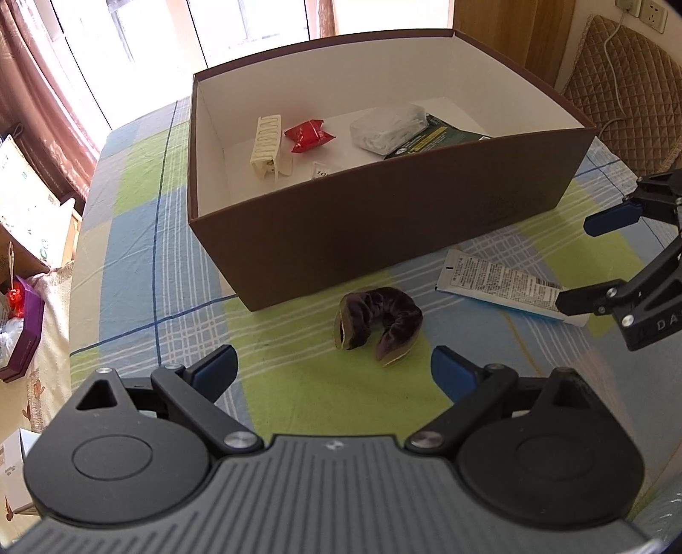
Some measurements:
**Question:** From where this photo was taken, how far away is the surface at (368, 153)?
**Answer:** 346 mm

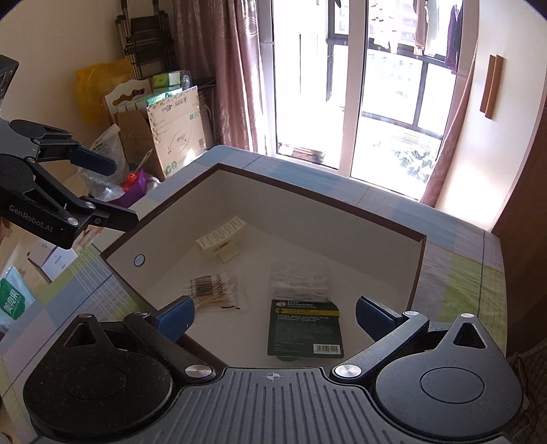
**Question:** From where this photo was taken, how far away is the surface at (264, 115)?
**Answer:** 1629 mm

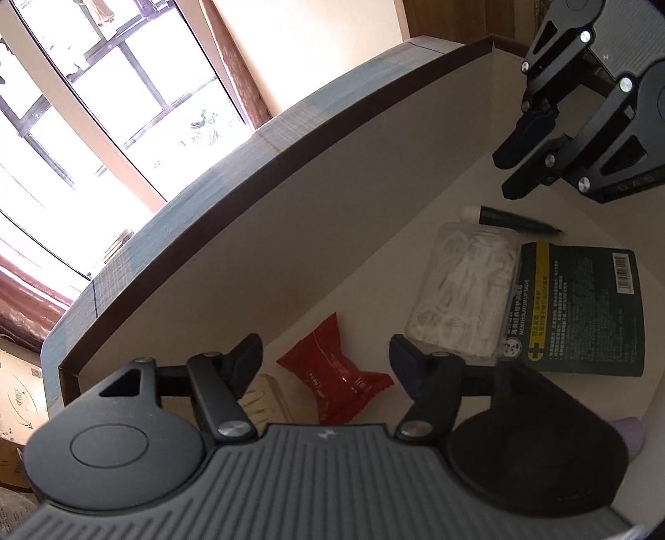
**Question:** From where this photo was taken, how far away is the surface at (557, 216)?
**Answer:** 193 mm

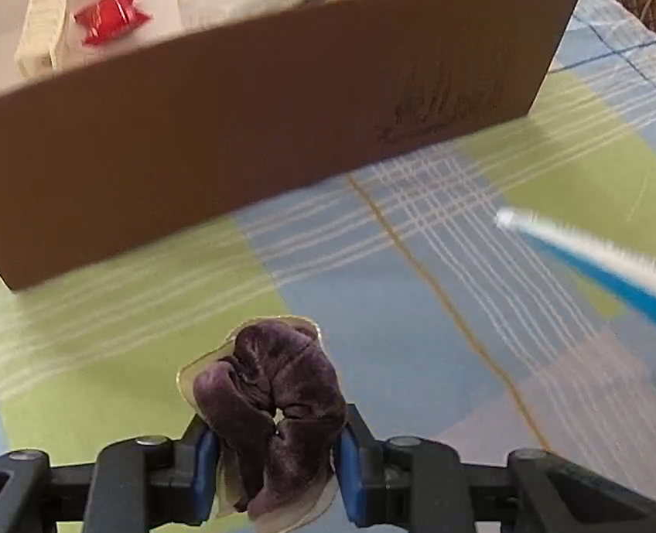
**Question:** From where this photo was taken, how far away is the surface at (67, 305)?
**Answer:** 262 mm

